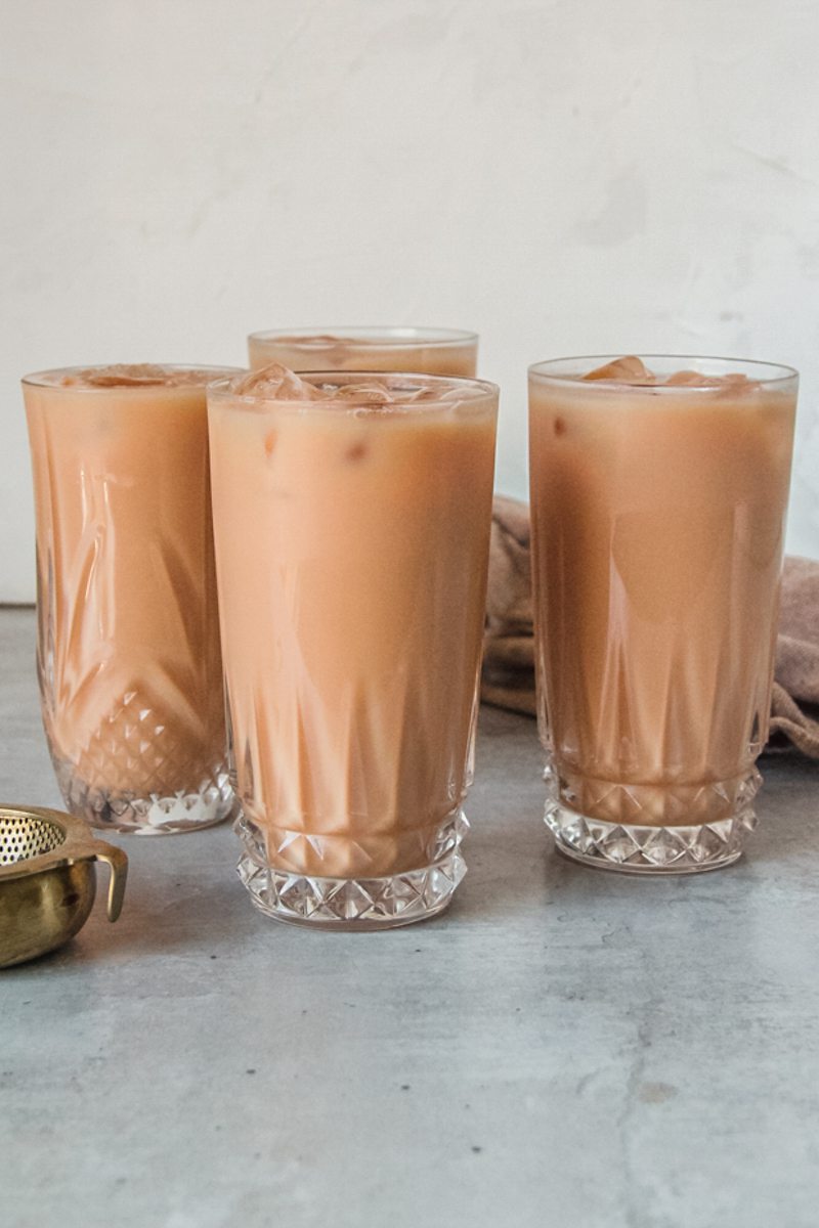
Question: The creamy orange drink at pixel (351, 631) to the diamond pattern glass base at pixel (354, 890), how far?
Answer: 7 cm

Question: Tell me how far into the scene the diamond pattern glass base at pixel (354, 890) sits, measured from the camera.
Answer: 62 cm

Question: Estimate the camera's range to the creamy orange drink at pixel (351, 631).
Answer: 60 cm

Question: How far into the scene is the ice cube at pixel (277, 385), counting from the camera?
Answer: 60 cm

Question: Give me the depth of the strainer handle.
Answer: 59 cm

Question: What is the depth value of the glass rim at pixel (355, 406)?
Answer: 58 cm

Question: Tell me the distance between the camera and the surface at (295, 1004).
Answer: 58 cm

